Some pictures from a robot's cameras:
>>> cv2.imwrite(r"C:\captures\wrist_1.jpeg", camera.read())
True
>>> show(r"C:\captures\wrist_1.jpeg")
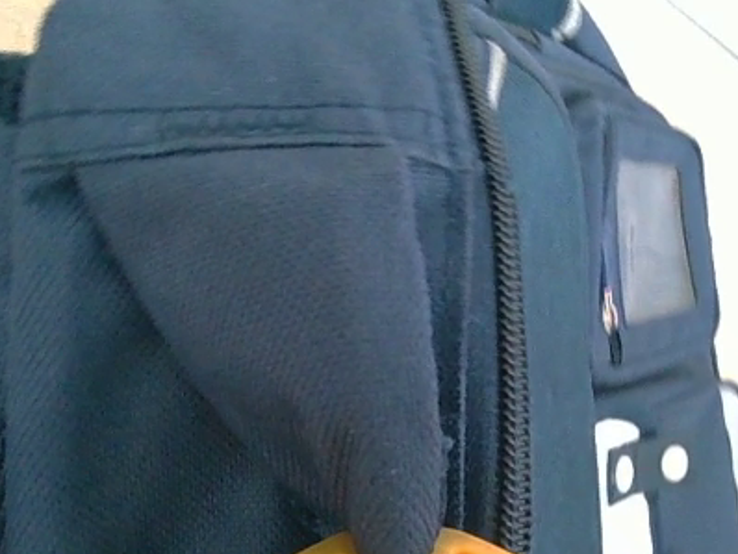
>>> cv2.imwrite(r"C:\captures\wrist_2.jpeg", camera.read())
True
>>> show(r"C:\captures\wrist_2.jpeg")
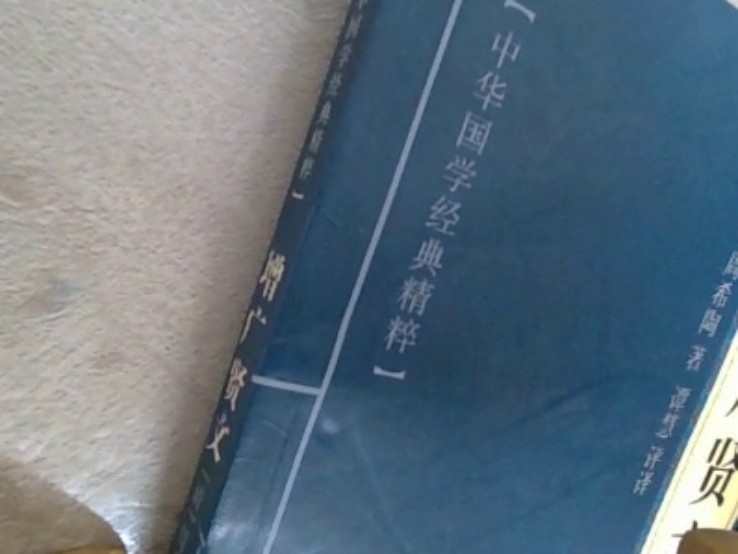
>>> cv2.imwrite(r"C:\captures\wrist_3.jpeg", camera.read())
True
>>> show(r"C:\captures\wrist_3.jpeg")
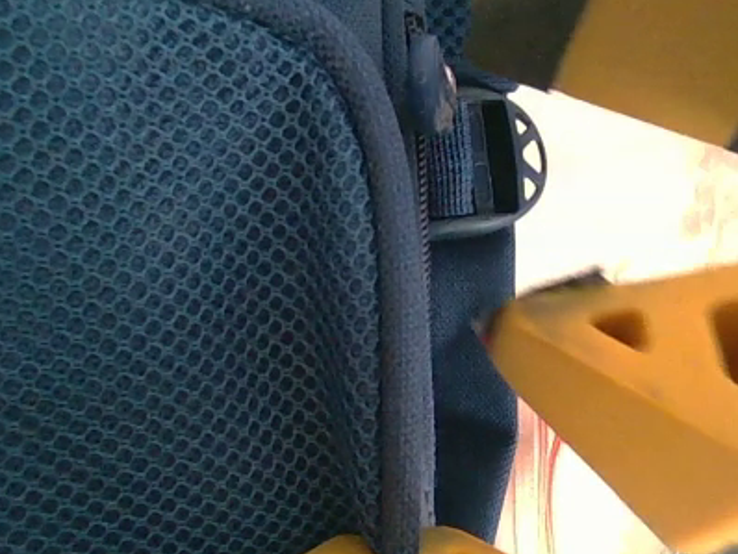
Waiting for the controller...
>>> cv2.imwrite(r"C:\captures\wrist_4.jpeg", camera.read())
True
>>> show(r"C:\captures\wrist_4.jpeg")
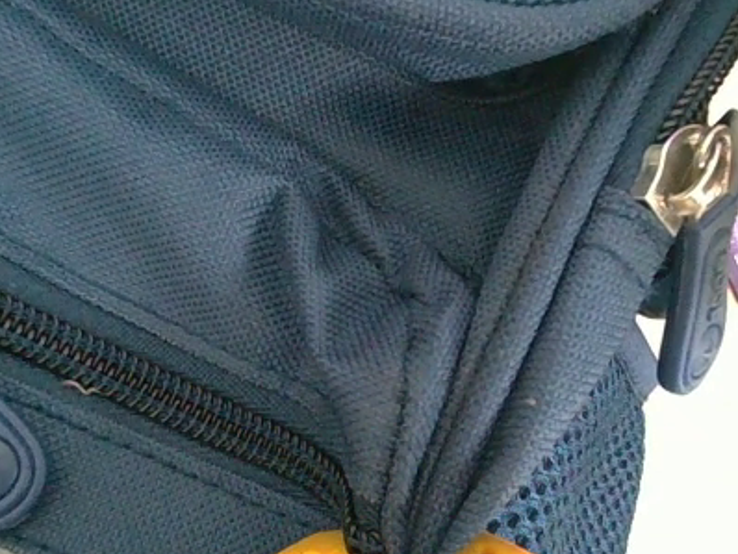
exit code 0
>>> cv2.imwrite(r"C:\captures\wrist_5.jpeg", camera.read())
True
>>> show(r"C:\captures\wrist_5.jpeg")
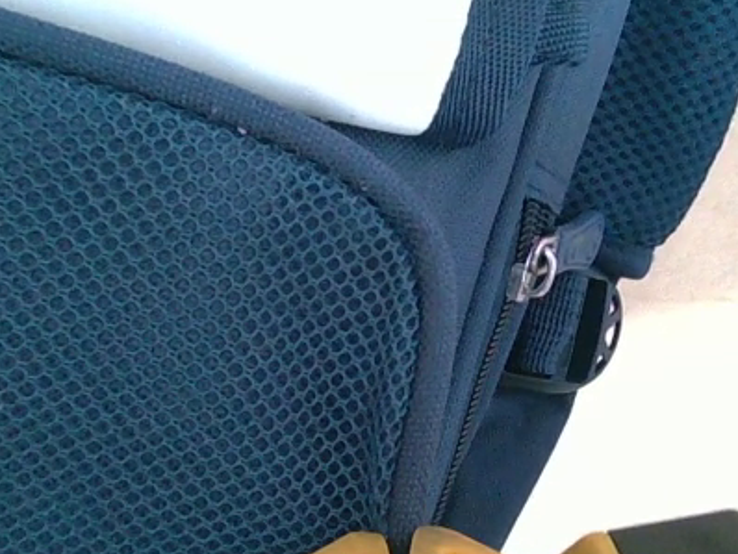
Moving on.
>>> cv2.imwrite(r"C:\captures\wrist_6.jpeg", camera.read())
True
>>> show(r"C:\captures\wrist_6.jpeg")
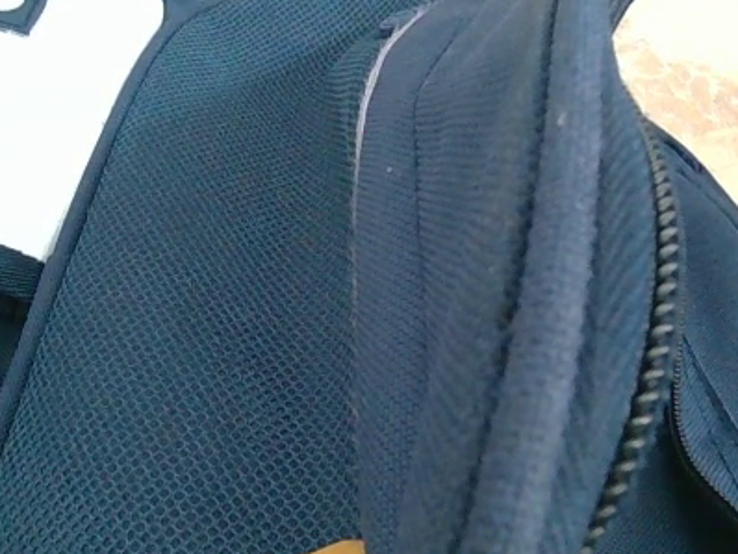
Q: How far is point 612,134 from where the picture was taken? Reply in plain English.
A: Its depth is about 6.6 cm.
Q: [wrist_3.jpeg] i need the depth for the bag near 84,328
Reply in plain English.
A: Approximately 8.6 cm.
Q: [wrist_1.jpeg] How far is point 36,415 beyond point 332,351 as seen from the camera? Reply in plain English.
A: Roughly 2.0 cm farther from the camera.
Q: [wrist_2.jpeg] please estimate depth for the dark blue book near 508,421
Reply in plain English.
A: Depth: 10.2 cm.
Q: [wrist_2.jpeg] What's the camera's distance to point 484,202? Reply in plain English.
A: Approximately 9.0 cm.
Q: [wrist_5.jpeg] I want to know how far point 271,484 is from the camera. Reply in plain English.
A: Its depth is about 9.3 cm.
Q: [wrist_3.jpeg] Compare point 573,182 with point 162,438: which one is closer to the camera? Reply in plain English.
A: Point 162,438 is the nearer one.
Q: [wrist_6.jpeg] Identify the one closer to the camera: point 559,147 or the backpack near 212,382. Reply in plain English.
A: Point 559,147 sits closer.
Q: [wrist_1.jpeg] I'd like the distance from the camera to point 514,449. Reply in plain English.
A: Depth: 9.3 cm.
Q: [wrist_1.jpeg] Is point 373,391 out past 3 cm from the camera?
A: Yes.
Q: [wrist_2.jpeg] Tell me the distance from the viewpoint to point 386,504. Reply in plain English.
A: I'd estimate 9.5 cm.
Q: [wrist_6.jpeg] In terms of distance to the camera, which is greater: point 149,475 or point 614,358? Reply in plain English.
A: Point 149,475 is the more distant one.
